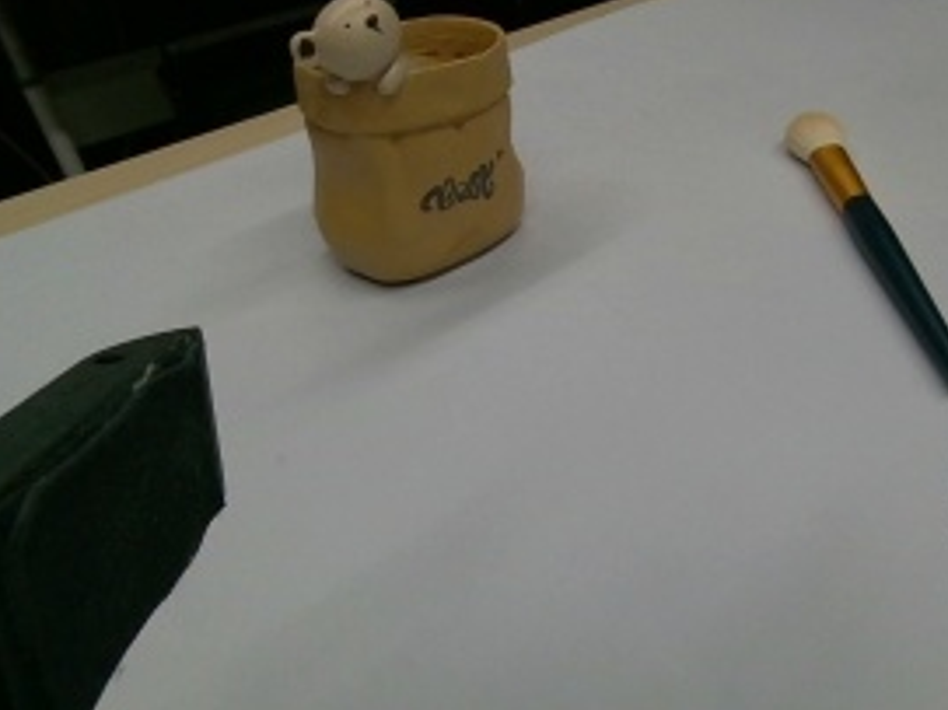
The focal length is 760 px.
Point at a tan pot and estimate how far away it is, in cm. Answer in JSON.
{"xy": [418, 173], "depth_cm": 26.4}
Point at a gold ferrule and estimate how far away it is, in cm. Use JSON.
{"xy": [830, 162], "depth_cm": 31.7}
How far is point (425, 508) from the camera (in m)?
0.203
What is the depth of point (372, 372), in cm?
25.0
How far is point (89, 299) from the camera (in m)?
0.299
